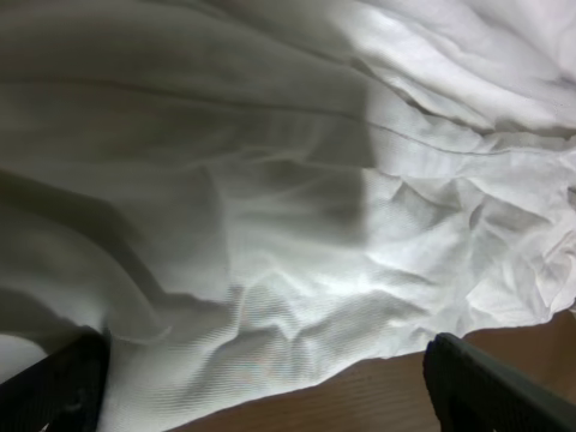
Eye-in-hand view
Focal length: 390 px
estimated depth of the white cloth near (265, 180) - 0.104 m
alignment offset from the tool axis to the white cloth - right 0.001 m / up 0.035 m
